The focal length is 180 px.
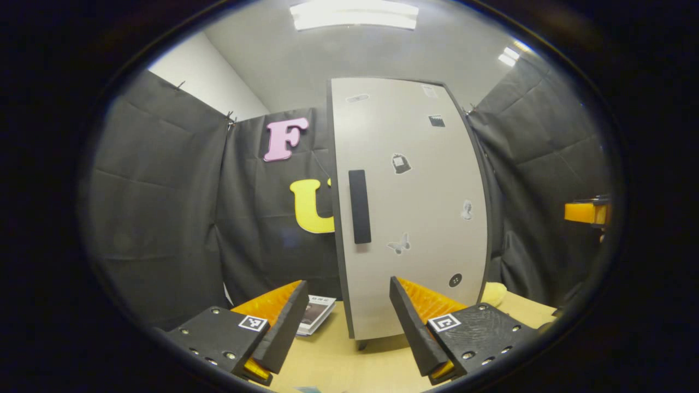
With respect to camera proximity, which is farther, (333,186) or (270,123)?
(270,123)

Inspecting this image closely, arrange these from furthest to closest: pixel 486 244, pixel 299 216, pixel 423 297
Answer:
1. pixel 299 216
2. pixel 486 244
3. pixel 423 297

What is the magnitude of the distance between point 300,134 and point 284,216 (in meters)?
0.594

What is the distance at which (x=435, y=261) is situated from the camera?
0.355m

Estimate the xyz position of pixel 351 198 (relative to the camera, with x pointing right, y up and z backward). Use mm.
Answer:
(7, 1, -369)

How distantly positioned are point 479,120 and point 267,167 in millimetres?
1784

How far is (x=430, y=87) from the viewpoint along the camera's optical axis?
433 millimetres

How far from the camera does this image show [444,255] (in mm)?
356

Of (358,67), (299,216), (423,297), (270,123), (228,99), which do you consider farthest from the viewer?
(358,67)

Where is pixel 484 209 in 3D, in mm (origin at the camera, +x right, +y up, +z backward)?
(374, -33, -370)

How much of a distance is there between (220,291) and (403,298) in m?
1.073

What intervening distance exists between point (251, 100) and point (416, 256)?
9.011 ft

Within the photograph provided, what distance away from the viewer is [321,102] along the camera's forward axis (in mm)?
2391

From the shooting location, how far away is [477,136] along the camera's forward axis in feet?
3.389

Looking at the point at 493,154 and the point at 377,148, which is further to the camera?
the point at 493,154

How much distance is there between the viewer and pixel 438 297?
0.310ft

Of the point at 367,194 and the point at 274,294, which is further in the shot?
the point at 367,194

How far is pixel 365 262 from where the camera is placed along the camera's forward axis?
0.360 meters

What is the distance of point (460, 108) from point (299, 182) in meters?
0.837

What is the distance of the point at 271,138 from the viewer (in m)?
0.989

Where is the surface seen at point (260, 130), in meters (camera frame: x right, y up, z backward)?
(-0.599, 0.530, -1.004)

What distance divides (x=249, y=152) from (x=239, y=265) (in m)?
0.786

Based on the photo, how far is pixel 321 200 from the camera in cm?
88.7
